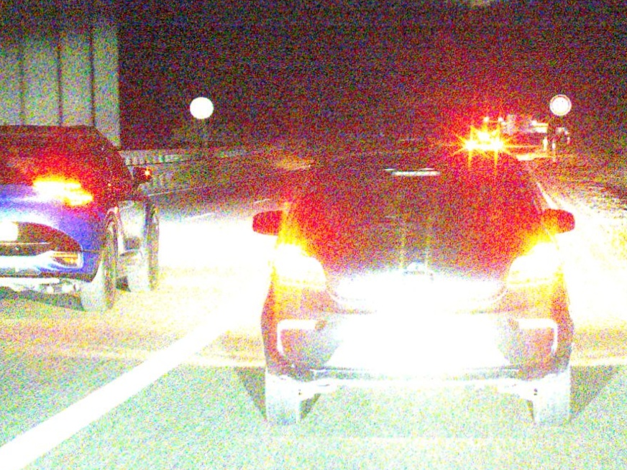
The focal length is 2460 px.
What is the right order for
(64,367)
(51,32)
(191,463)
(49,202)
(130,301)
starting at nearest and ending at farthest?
(191,463) → (64,367) → (49,202) → (130,301) → (51,32)

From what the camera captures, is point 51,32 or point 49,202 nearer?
point 49,202

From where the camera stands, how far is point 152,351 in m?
17.3

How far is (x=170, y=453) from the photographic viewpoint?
11.8 metres

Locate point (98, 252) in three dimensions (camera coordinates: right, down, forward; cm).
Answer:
(-174, 14, 1997)

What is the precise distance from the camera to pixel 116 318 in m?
20.4

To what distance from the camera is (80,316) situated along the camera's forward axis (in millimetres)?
20277

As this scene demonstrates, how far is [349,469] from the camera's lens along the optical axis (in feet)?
37.2

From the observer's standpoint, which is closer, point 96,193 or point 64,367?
point 64,367

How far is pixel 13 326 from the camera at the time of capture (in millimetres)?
19616

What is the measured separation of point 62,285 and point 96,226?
2.04ft

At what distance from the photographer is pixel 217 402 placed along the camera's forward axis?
1409 cm

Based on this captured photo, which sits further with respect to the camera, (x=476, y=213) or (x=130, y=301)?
(x=130, y=301)

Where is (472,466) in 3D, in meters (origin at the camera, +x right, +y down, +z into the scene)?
(0.74, 1.07, 11.42)

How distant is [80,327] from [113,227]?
1.57m

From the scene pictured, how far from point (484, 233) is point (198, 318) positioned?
333 inches

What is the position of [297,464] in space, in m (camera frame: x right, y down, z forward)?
(-0.07, 1.06, 11.48)

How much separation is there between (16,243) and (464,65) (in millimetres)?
8864

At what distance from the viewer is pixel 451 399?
463 inches

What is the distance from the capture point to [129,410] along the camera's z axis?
13605 mm

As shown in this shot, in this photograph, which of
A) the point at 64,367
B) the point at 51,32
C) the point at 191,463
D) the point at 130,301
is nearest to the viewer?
the point at 191,463

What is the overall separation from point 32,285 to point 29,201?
77 centimetres

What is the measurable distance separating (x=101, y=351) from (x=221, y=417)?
4.07 meters
